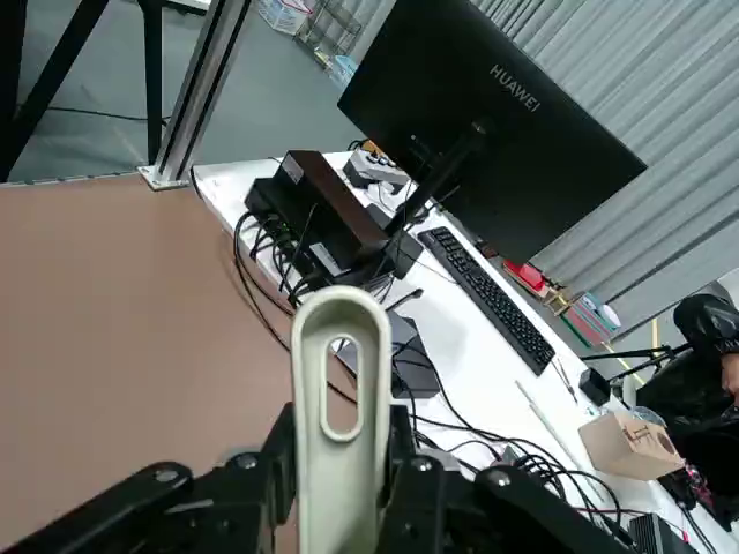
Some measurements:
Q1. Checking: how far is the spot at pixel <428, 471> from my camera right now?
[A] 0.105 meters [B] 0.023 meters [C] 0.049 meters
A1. A

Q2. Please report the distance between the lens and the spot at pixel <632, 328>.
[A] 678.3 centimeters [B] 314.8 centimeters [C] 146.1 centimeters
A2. B

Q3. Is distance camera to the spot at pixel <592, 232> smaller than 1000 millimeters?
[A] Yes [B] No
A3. B

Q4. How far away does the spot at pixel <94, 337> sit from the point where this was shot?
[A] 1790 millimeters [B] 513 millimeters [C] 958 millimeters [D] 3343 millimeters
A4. B

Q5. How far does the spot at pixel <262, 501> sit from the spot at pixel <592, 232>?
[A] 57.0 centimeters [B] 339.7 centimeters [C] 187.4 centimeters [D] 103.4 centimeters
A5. B

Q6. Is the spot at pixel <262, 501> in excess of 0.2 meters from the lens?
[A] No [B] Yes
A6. A

